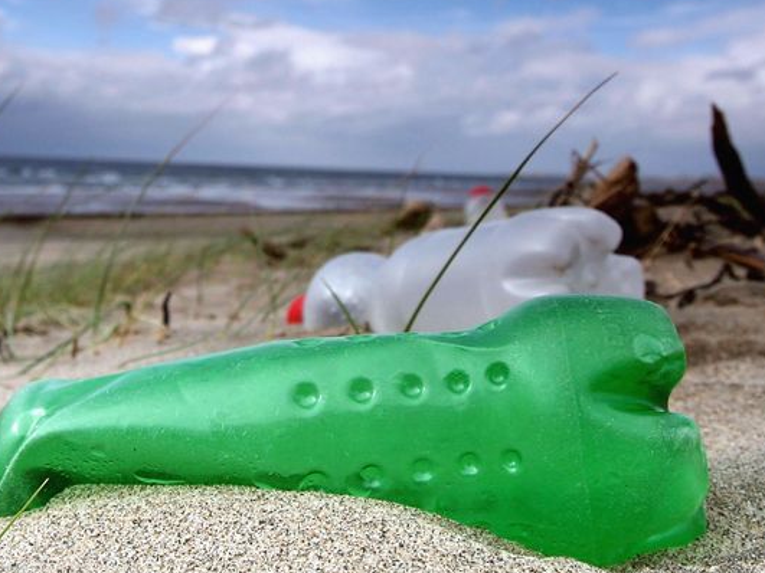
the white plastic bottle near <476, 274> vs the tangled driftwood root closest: white plastic bottle
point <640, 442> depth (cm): 41.1
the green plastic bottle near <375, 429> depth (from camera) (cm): 41.9
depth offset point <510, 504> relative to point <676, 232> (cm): -40.0
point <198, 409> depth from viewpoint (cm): 43.2
